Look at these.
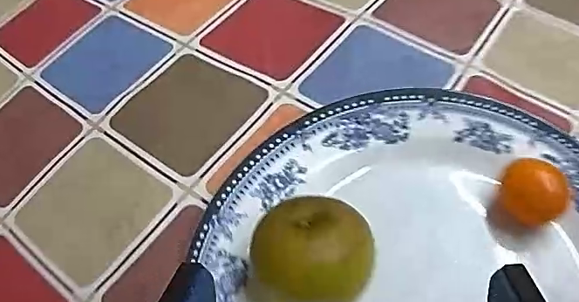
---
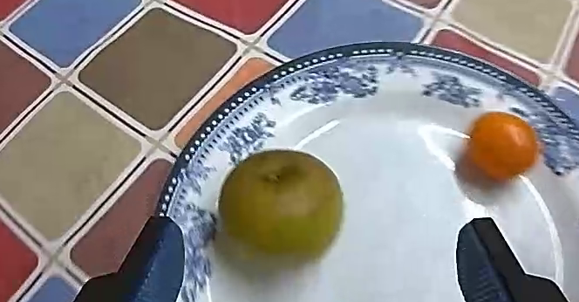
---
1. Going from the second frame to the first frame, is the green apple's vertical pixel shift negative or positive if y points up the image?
Negative
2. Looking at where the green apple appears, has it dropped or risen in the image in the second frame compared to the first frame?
Risen
